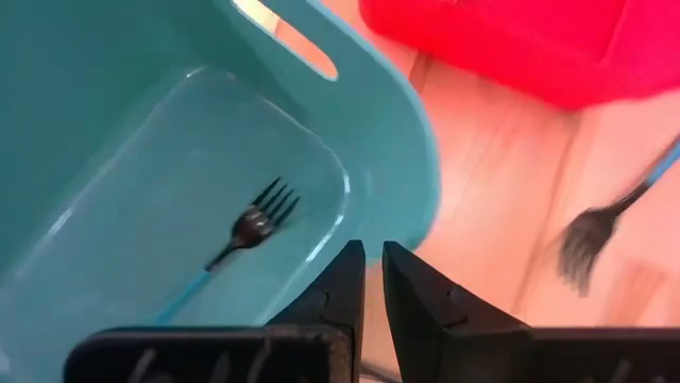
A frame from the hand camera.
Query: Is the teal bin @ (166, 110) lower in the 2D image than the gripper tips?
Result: no
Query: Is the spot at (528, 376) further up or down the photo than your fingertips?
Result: down
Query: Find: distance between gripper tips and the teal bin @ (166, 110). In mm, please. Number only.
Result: 185
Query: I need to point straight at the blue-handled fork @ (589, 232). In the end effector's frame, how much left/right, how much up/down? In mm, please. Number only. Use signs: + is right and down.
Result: [154, 46]
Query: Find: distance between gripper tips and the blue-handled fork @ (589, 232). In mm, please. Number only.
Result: 195
